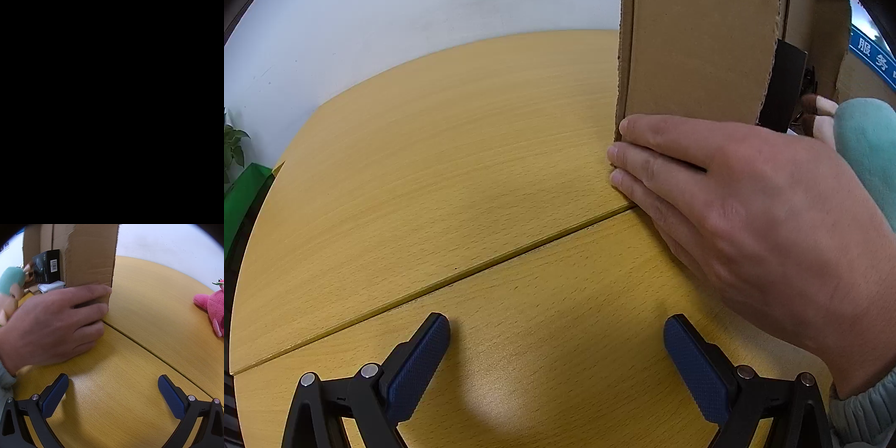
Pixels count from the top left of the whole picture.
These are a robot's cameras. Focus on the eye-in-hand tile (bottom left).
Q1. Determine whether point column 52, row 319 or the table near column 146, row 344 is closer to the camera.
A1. Point column 52, row 319.

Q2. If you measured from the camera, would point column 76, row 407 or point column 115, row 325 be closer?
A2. Point column 76, row 407, by the look of it.

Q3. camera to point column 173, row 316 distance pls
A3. Roughly 0.187 m from the viewpoint.

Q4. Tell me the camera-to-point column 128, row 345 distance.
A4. Looks like 0.140 m.

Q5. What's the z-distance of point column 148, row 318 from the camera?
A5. Maybe 0.180 m.

